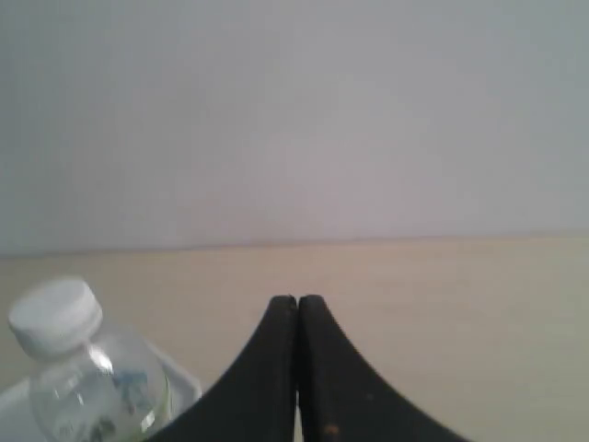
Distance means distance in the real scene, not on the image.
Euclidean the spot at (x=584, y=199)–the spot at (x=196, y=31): 19.8 inches
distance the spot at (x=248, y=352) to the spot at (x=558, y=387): 16.7 inches
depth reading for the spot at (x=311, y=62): 20.2 inches
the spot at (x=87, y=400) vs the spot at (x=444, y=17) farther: the spot at (x=444, y=17)
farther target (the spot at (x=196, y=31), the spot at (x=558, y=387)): the spot at (x=196, y=31)
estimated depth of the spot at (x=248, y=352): 3.5 inches
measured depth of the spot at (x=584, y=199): 22.0 inches
